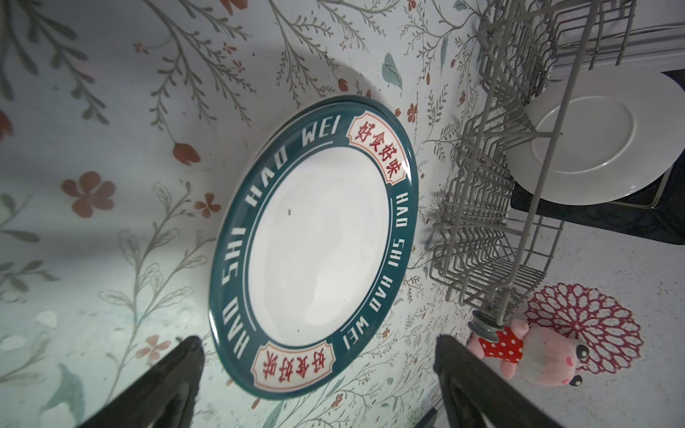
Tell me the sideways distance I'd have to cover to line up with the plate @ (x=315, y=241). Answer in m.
left: 0.007 m
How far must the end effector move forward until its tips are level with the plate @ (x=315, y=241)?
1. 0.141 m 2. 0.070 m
2
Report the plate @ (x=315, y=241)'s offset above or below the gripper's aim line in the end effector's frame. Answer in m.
up: 0.001 m
